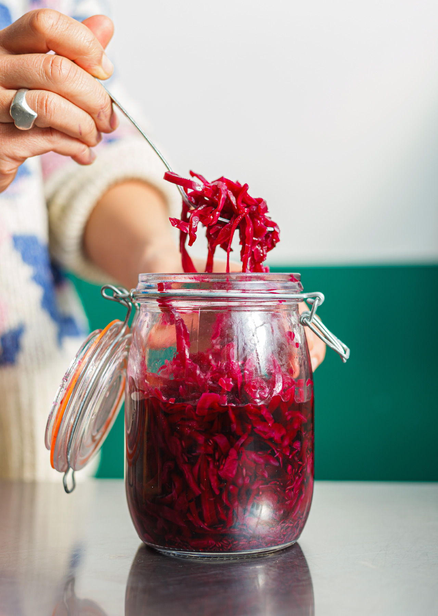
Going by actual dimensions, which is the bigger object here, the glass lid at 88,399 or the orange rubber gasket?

The glass lid.

